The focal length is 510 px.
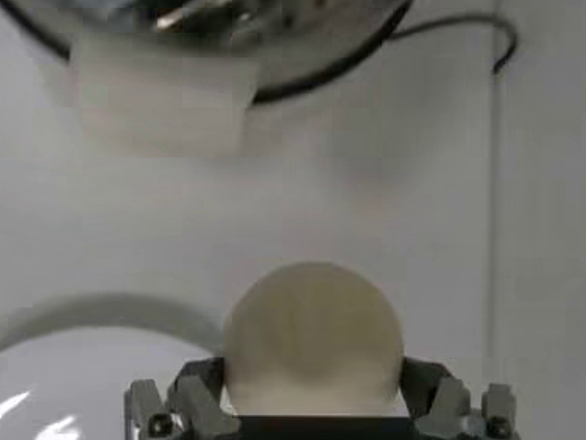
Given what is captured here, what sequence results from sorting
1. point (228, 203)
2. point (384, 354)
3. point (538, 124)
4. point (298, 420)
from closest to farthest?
point (298, 420)
point (384, 354)
point (228, 203)
point (538, 124)

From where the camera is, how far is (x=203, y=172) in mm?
457

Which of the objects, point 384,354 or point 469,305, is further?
point 469,305

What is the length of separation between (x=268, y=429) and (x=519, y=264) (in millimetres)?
433

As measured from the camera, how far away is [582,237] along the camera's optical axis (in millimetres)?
540

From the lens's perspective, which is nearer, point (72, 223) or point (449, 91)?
point (72, 223)

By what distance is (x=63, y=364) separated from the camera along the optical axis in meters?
0.390

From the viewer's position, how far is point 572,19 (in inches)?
22.90

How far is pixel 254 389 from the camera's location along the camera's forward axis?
0.218 metres

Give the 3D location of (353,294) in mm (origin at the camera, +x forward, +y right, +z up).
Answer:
(229, 27, -33)

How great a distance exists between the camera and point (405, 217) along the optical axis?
496mm

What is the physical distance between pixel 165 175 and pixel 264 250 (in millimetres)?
108

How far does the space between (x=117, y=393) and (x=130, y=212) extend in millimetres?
150

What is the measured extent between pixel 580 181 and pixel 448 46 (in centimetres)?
20.3

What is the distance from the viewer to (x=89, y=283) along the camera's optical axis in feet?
1.379

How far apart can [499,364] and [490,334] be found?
3.0cm

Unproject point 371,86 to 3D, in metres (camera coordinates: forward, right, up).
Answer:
(0.510, 0.077, 0.130)

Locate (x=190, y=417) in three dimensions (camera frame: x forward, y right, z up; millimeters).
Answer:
(155, -32, -61)

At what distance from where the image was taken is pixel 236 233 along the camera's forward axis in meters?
0.455

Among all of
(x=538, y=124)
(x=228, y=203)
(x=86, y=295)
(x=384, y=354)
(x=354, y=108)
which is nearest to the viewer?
(x=384, y=354)

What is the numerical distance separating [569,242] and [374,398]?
0.408m

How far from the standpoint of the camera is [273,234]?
1.519ft

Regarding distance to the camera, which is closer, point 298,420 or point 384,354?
point 298,420
